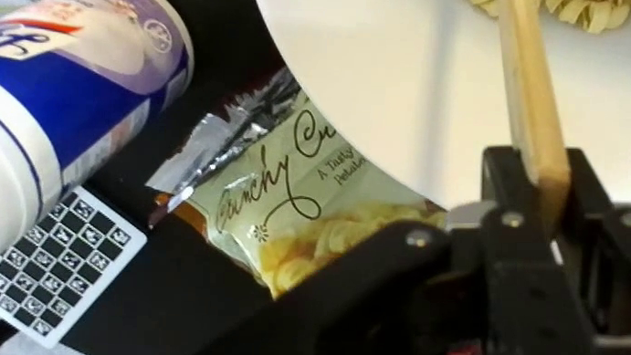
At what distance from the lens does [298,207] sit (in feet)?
1.55

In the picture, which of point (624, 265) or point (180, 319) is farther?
point (180, 319)

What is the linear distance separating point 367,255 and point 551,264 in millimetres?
31

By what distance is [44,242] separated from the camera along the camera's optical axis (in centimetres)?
67.5

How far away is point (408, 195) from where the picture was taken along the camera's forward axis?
1.554ft

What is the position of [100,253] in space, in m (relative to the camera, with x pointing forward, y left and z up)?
(0.664, 0.195, -0.069)

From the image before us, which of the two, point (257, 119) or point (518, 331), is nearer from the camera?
point (518, 331)

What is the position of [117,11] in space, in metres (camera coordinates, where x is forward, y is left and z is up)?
(0.461, 0.129, 0.110)

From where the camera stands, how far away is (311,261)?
493 mm

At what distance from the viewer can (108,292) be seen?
2.321 feet

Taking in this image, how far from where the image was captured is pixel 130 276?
684mm

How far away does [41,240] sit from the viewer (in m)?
0.67

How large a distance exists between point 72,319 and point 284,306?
67.3 cm

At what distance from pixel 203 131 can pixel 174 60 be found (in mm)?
57

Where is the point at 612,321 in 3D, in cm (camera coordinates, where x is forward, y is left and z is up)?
(12.2, -5.6, -2.8)

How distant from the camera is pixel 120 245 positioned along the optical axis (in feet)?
2.14

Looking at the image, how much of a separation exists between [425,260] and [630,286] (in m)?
0.04

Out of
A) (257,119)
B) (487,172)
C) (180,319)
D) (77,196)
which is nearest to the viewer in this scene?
(487,172)

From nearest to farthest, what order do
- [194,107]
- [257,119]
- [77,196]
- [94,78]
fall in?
[94,78] < [257,119] < [194,107] < [77,196]

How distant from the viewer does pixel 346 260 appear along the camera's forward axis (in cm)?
11.5

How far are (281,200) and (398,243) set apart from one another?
0.35 m

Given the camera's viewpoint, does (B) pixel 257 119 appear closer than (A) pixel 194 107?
Yes
